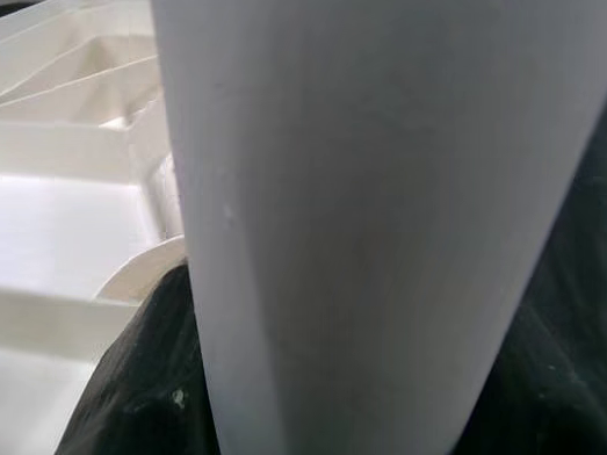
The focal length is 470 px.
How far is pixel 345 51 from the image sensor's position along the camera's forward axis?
0.141 feet

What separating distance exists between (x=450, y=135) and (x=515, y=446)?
3.9cm

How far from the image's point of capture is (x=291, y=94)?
0.046 m

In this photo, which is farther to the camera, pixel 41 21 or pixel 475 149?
pixel 41 21

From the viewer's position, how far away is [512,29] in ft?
0.140

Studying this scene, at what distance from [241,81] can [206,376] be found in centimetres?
3.7

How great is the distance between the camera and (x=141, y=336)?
6.2 centimetres

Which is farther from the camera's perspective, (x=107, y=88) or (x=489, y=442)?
(x=107, y=88)

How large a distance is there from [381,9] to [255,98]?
0.015 meters

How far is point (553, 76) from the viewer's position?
0.046m

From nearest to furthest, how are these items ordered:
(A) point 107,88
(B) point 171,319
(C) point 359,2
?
(C) point 359,2, (B) point 171,319, (A) point 107,88

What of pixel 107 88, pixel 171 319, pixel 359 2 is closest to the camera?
pixel 359 2

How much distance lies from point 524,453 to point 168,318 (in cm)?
4.7

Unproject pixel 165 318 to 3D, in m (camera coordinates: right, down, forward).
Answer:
(-0.019, 0.012, 0.063)

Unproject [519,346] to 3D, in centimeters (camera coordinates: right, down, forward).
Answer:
(2.6, 1.5, 6.0)

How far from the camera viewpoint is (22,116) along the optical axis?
25.5 centimetres

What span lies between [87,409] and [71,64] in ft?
1.053

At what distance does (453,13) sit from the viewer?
41mm

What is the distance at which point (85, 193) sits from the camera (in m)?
0.214

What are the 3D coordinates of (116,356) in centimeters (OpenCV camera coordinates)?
(-2.4, 1.7, 6.0)

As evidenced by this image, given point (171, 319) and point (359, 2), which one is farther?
point (171, 319)

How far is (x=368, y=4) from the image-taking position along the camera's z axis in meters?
0.041
